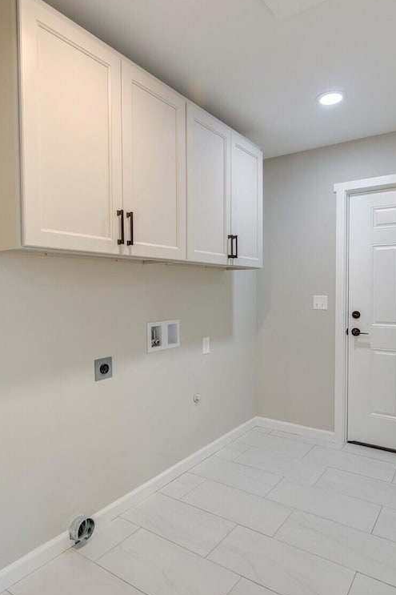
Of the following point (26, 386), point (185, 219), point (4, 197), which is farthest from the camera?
point (185, 219)

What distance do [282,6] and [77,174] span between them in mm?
1100

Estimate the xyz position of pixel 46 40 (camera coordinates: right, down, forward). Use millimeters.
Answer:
(-564, -961, 1506)

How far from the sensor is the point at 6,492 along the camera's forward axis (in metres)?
1.67

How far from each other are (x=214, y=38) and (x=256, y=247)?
1.35m

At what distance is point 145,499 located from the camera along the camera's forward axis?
234cm

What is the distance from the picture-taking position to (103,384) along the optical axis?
2114mm

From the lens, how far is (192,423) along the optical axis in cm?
280

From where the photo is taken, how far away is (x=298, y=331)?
3347mm

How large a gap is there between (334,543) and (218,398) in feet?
4.51

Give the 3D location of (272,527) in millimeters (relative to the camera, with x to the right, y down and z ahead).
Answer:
(403, 1243, 2037)

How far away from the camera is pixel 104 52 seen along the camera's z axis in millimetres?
1717

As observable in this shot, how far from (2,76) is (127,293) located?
1.15 meters

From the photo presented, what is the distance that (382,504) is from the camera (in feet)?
7.33

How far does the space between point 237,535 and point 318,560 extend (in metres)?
0.42

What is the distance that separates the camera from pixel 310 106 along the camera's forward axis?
251cm

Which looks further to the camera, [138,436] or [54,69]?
[138,436]

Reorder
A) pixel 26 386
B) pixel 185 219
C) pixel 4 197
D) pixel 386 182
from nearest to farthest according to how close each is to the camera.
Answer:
pixel 4 197 < pixel 26 386 < pixel 185 219 < pixel 386 182

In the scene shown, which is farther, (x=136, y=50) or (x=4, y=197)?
(x=136, y=50)

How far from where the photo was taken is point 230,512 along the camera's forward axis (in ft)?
7.18

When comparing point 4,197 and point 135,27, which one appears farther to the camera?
point 135,27

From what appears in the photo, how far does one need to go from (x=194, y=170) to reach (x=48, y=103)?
908 millimetres

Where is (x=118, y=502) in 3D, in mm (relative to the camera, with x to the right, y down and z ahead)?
(-450, 1169, 2188)
